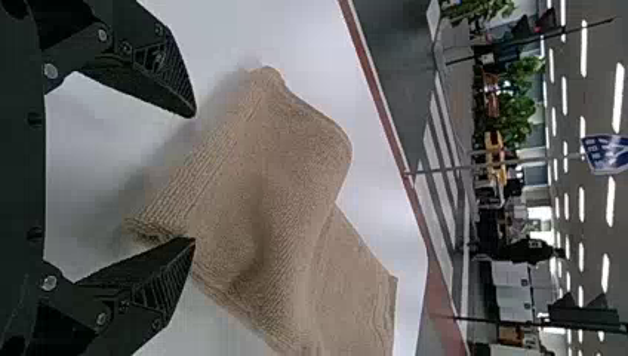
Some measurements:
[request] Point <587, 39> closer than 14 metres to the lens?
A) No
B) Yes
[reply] B
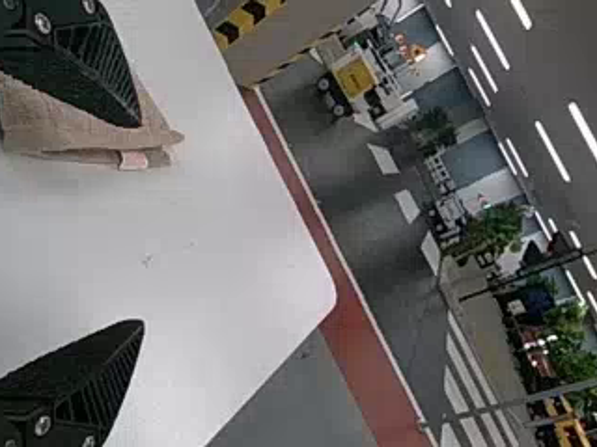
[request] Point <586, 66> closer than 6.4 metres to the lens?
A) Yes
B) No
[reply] A
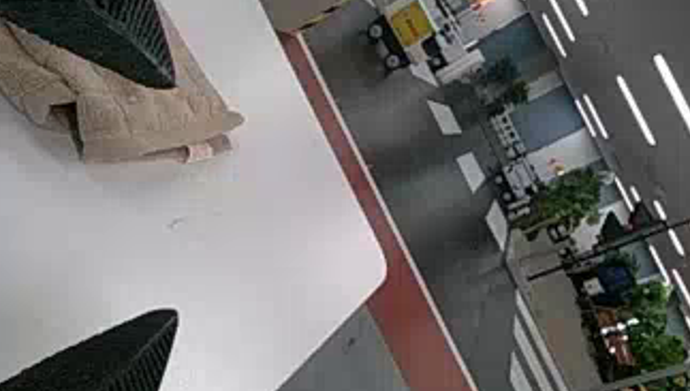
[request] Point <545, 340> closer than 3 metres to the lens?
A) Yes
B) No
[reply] B
